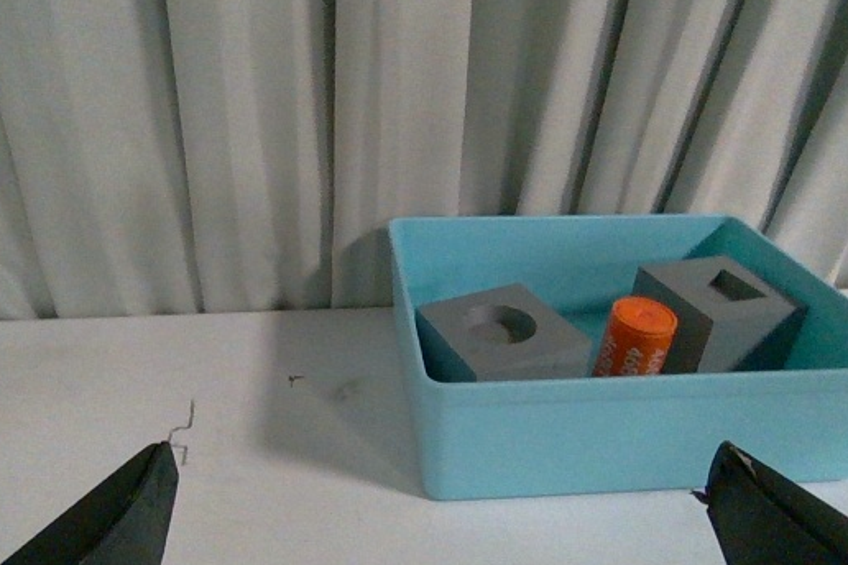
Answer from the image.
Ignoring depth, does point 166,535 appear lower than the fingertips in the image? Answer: yes
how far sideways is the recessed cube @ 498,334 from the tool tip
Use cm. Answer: right: 8.5 centimetres
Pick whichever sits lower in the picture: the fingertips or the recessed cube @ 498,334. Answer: the fingertips
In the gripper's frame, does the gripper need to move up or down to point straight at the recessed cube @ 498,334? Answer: down
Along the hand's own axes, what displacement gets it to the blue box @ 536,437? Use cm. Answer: right: 9.3 centimetres, then down: 19.6 centimetres, then forward: 23.0 centimetres
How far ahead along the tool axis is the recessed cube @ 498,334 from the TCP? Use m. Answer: roughly 0.324 metres
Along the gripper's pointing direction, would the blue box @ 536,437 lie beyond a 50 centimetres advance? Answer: no
